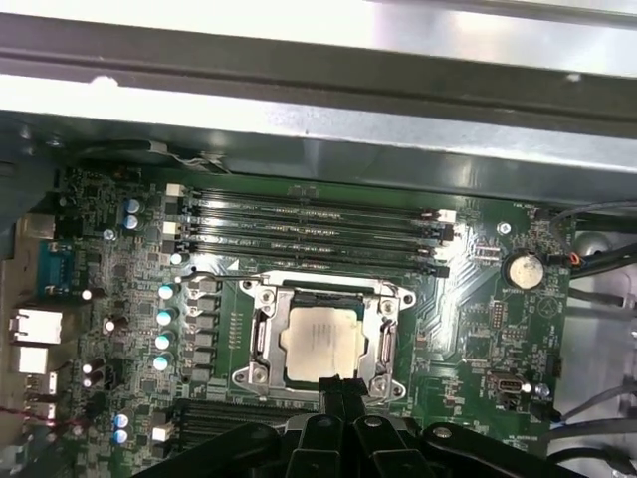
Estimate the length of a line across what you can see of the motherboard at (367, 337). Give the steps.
True size ≈ 30.5 cm
Opposite edges: (16, 316), (558, 349)
Size in the image = √((558 - 16)² + (349 - 316)²) = 543 px
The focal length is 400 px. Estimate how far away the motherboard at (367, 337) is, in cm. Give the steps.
Distance from the camera = focal length · true size / size in the image = 400 · 30.5 / 543 = 22.5 cm
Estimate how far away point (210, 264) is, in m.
0.232
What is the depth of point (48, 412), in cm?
21.9
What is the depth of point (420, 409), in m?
0.238
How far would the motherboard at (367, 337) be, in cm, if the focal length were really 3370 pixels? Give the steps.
Distance from the camera = focal length · true size / size in the image = 3370 · 30.5 / 543 = 189.3 cm
